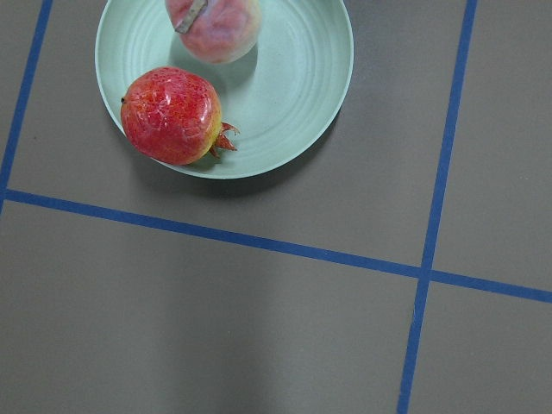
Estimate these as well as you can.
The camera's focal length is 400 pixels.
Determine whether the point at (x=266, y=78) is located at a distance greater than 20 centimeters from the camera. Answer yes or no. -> Yes.
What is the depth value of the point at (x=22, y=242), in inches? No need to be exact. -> Roughly 15 inches.
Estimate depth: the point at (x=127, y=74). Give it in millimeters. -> The point at (x=127, y=74) sits about 372 millimeters away.
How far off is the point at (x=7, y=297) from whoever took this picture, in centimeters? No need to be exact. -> Maybe 37 centimeters.
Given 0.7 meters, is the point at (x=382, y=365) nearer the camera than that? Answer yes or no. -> Yes.
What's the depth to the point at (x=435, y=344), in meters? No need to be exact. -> That's 0.37 meters.
